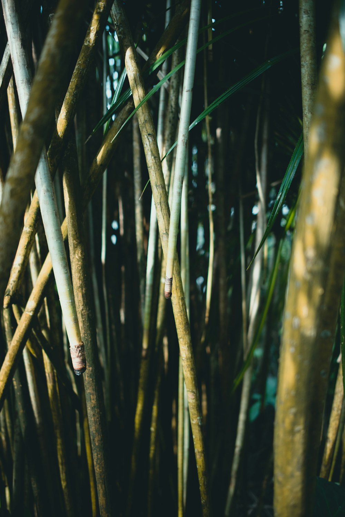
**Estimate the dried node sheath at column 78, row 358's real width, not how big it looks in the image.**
approx. 2.4cm

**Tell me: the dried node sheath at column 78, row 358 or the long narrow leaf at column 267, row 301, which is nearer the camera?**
the dried node sheath

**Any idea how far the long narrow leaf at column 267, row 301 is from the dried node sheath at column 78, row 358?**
approx. 51.5cm

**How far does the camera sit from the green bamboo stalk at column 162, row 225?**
approx. 64.4cm

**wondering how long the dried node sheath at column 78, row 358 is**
approx. 5.1cm

